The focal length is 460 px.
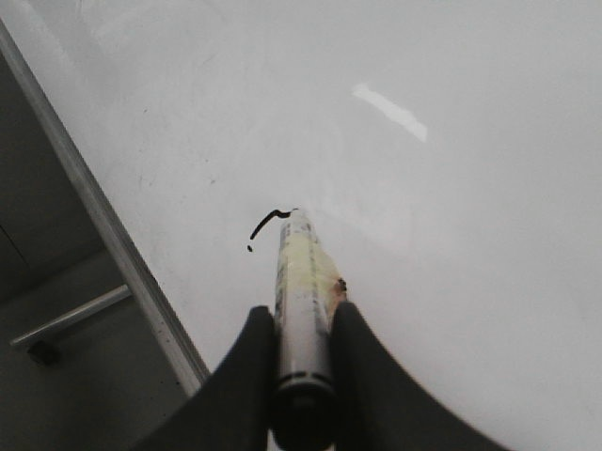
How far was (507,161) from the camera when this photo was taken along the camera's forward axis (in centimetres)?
16.3

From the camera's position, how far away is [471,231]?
0.17m

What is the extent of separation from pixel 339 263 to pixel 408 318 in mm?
39

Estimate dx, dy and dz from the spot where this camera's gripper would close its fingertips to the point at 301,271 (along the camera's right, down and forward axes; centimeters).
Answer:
(-0.2, -1.4, 3.1)

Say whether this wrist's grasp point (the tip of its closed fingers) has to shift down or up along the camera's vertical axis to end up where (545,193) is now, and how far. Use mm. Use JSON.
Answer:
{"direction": "up", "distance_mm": 39}

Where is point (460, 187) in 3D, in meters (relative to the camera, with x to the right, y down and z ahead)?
(0.058, -0.011, 0.172)

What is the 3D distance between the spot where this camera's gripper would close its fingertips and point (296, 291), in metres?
0.01

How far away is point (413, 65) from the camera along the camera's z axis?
0.19 m

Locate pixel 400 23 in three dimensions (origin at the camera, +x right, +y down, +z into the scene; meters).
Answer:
(0.040, -0.080, 0.193)

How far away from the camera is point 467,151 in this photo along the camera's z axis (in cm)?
17.2

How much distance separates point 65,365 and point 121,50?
42.05 inches

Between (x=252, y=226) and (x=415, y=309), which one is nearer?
(x=415, y=309)

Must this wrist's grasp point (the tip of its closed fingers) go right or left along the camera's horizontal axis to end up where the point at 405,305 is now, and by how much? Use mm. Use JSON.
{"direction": "right", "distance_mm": 39}

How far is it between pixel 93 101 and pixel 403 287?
0.28m

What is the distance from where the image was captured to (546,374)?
0.496 ft

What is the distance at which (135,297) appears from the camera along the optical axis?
287mm

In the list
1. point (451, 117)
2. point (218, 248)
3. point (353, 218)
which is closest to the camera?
point (451, 117)

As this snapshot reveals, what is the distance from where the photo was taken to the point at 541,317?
15.3 centimetres

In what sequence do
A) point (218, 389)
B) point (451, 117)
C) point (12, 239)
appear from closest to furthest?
point (218, 389)
point (451, 117)
point (12, 239)

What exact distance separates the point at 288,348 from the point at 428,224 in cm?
9.8

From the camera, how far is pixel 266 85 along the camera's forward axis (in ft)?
0.78

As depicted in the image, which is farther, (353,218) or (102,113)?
(102,113)

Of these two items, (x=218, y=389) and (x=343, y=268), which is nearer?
(x=218, y=389)

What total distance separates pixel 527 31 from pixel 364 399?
14.7 cm

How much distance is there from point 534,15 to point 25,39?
45.2cm

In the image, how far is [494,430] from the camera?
16.0cm

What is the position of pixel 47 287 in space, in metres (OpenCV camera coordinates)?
(-0.699, 0.196, 1.263)
